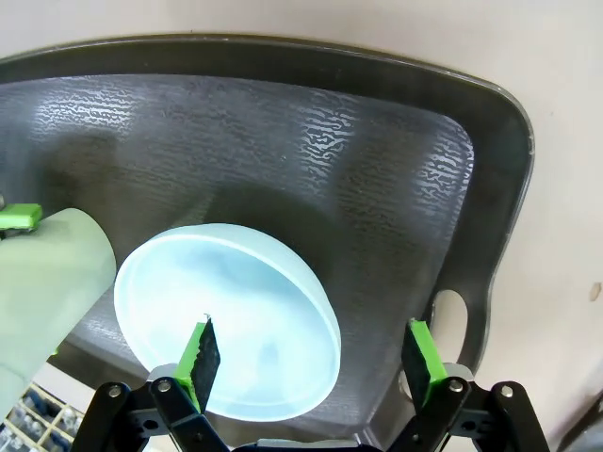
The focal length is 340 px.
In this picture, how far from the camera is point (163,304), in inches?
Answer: 6.4 in
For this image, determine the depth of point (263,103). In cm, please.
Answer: 15.3 cm
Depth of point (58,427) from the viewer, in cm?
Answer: 201.7 cm
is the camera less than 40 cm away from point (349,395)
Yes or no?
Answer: Yes
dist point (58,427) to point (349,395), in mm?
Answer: 3182 mm
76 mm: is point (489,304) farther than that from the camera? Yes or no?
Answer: Yes
